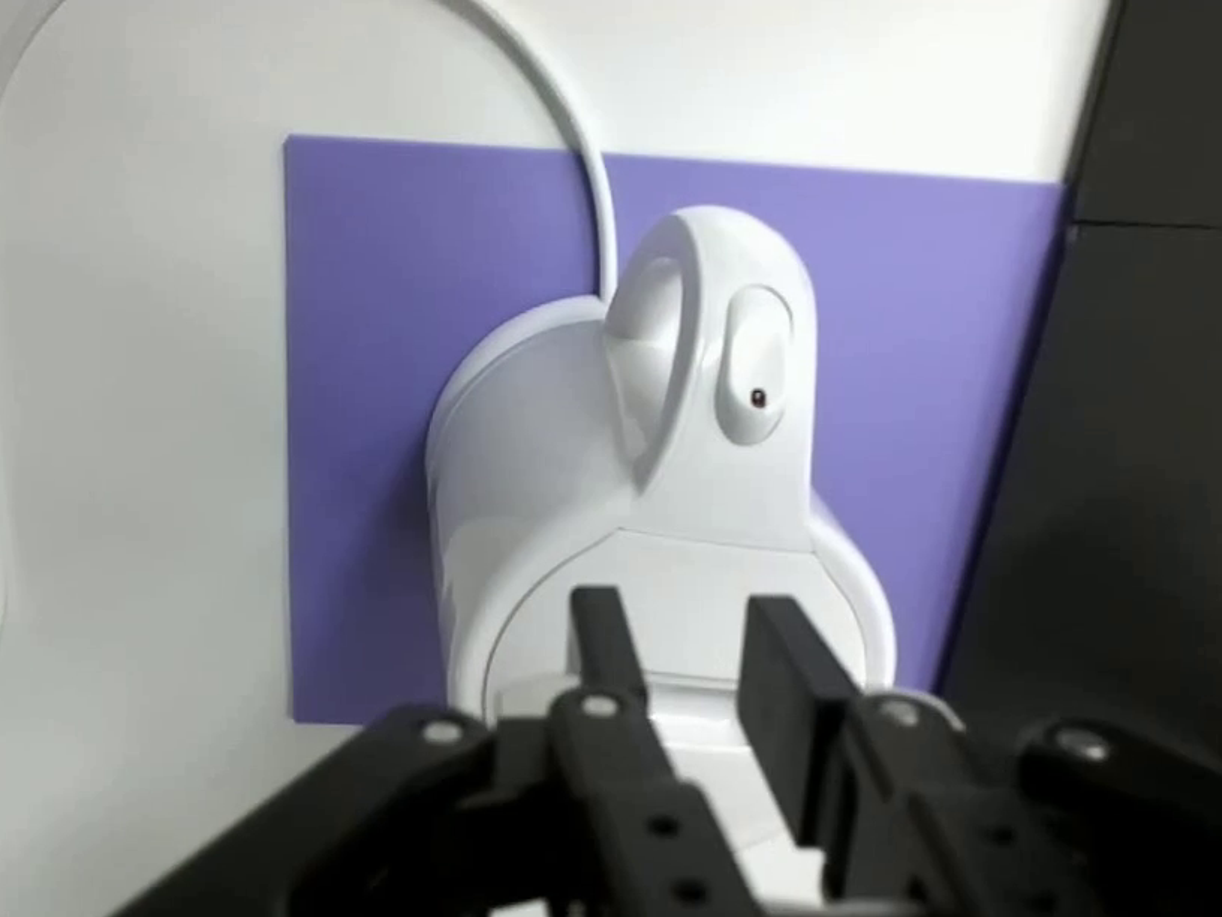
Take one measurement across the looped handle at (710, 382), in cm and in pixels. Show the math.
Real size ≈ 9.1 cm
Endpoints: (710, 207), (710, 541)
Size in pixels = 541 − 207 = 334 px
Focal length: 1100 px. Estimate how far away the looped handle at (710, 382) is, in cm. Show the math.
Depth = focal length × real size / size in pixels = 1100 × 9.1 / 334 = 30.0 cm
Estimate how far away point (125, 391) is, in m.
0.44
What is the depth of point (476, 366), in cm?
42.6
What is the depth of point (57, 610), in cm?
48.1
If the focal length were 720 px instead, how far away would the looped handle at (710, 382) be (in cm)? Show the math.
Depth = focal length × real size / size in pixels = 720 × 9.1 / 334 = 19.6 cm
